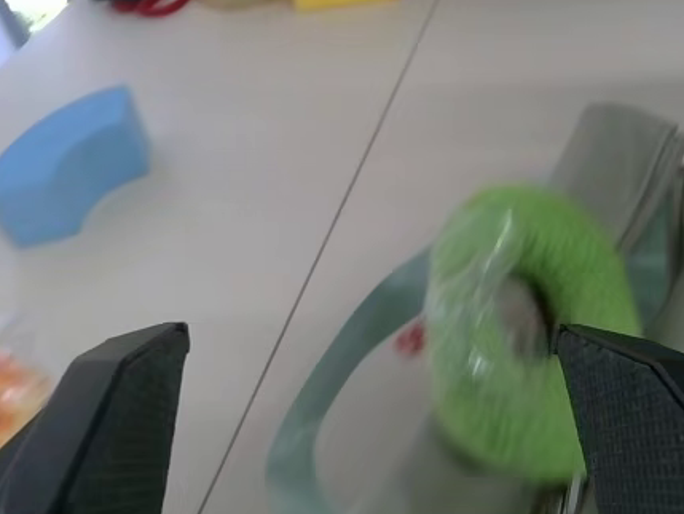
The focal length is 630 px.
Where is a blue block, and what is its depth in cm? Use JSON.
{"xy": [86, 147], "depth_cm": 43.2}
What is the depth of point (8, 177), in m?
0.412
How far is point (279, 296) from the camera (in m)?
0.380
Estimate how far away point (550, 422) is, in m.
0.132
